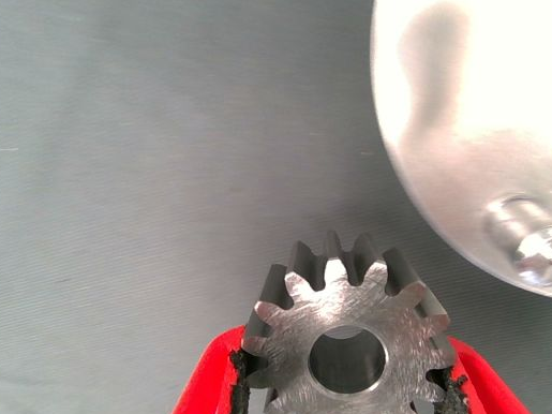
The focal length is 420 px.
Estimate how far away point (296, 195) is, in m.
0.122
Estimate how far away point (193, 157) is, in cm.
12.2
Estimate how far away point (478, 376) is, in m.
0.077
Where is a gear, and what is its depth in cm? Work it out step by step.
Pixel: (382, 336)
Endpoints: (265, 409), (421, 282)
Size in pixels = √((421 − 265)² + (409 − 282)²) = 201 px
Actual size ≈ 4.0 cm
Distance = focal length × actual size ÷ size in pixels = 420 × 4.0 ÷ 201 = 8.4 cm
